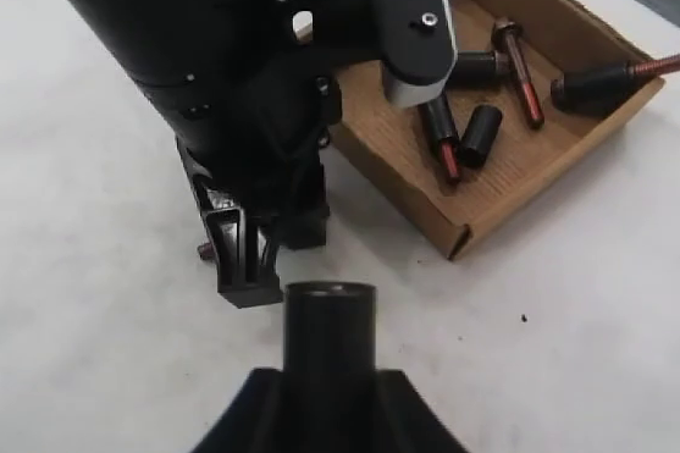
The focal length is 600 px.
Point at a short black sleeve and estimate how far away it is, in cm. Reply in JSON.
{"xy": [479, 133], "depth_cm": 33.5}
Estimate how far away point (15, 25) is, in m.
0.39
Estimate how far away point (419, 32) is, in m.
0.20
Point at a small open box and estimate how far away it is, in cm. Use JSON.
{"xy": [458, 237], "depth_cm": 29.7}
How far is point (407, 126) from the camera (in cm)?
35.6
